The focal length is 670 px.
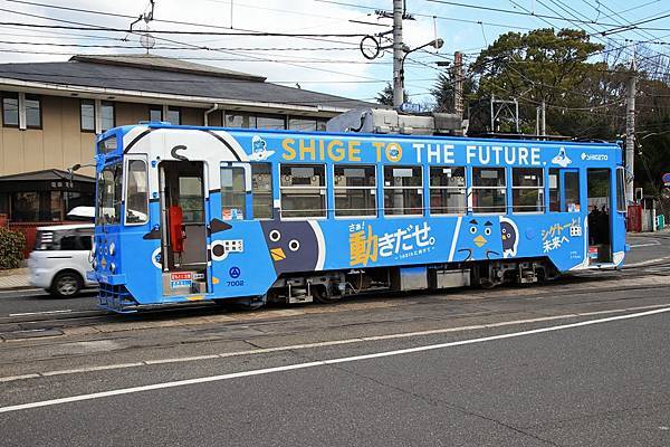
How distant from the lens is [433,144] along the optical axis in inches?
533

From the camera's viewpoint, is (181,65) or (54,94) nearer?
(54,94)

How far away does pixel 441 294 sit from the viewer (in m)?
14.5

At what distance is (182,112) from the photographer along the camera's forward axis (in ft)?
94.8

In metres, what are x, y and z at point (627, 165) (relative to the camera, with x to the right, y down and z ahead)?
(16.90, -3.33, 38.50)

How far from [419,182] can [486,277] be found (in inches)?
118

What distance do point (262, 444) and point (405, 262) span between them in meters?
8.66

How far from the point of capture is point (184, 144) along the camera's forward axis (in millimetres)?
11172

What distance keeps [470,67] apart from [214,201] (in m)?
40.5

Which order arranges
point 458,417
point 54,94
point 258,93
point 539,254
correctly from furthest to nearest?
point 258,93 > point 54,94 > point 539,254 > point 458,417

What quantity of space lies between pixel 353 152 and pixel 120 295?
4.95 metres

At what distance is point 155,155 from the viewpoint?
10914 mm

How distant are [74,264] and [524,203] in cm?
1075

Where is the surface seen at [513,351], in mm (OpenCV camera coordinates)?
(2171, 1559, 8109)

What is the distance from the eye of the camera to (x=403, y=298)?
45.3 ft

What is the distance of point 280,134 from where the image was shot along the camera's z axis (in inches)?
470

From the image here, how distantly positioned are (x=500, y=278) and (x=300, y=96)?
19.8m

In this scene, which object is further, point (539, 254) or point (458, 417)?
point (539, 254)

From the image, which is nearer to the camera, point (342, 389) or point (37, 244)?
point (342, 389)

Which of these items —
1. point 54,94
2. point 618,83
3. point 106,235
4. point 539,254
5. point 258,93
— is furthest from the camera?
point 618,83

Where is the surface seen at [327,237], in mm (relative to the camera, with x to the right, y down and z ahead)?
(-135, 260, 12375)

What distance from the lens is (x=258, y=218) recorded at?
11.8 meters

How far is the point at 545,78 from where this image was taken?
53875 mm
